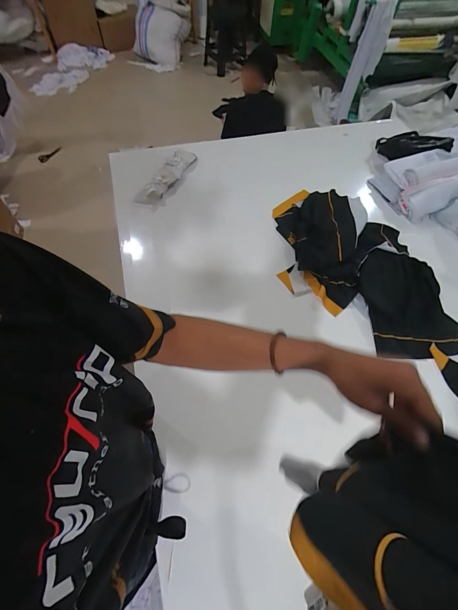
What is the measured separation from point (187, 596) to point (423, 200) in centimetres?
114.9

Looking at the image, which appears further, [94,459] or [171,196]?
[171,196]

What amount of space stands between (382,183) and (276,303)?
23.26 inches

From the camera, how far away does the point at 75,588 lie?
0.23 meters

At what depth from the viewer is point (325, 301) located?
80.5 centimetres

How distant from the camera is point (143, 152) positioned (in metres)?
1.08

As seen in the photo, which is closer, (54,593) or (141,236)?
(54,593)

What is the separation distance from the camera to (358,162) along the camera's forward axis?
112.2cm

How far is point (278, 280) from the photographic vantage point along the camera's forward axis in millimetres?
832

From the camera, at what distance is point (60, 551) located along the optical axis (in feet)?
0.74

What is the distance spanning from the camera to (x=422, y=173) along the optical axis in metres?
0.93

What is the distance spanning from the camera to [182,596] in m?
0.51

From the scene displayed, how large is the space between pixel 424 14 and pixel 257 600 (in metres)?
3.03

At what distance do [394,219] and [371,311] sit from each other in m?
0.39

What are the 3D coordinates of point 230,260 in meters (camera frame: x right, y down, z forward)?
(0.004, -0.133, 0.886)

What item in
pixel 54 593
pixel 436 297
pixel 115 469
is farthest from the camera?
pixel 436 297

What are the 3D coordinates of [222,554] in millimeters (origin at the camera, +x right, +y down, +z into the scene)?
(-12, 471, 556)

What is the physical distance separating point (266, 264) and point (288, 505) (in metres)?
0.58

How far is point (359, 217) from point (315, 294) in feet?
0.89

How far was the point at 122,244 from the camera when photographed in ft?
3.00

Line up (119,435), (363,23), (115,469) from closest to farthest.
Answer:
(115,469)
(119,435)
(363,23)

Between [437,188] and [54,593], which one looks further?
[437,188]

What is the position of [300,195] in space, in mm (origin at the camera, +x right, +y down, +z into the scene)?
(241, -371, 998)
